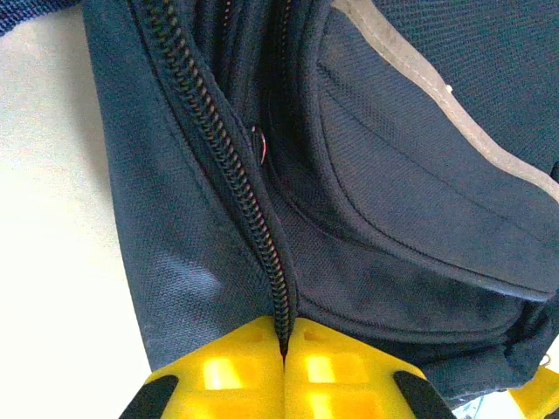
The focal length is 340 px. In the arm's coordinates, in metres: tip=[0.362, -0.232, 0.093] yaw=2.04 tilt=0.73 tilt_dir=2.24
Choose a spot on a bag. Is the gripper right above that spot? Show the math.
Bag: at (419, 131)
Going straight down, the gripper lands at: (251, 311)
Offset right in the picture ≈ 0.066 m
Offset up in the picture ≈ 0.050 m
Picture right, in the arm's axes = (cos(yaw), sin(yaw)) = (cos(2.04), sin(2.04)) = (-0.452, 0.892)
Picture up, in the arm's axes = (-sin(yaw), cos(yaw)) = (-0.892, -0.452)
Move = offset right · picture right + offset up · picture up = 0.066 · (-0.452, 0.892) + 0.050 · (-0.892, -0.452) = (-0.074, 0.036) m
New position = tip + move = (0.362, -0.232) + (-0.074, 0.036) = (0.288, -0.196) m
Length of the move = √((-0.074)² + 0.036²) = 0.082 m
Lined up (within 0.02 m)? 0.082 ≥ 0.02, so no
